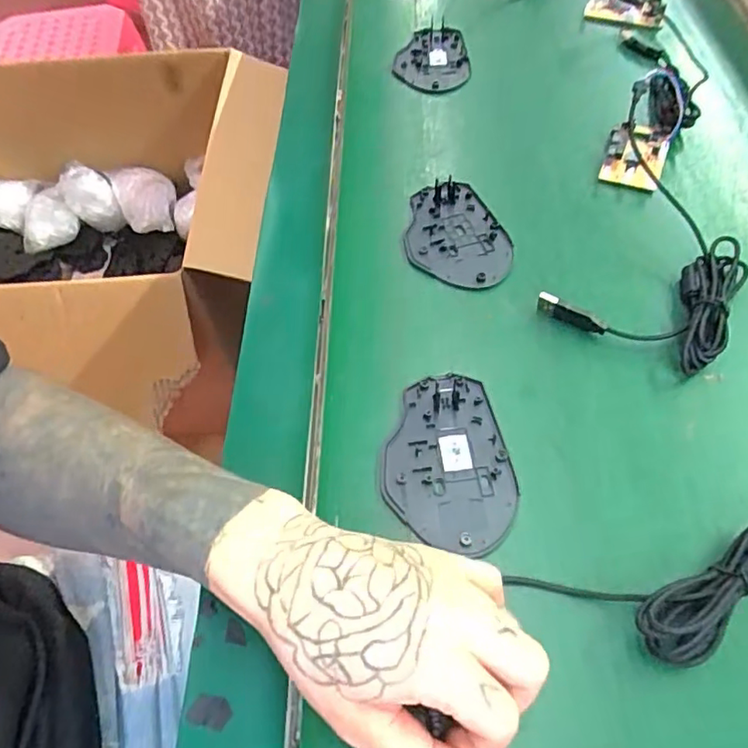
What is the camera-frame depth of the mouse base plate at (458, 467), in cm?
33.9
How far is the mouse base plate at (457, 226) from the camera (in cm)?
44.3
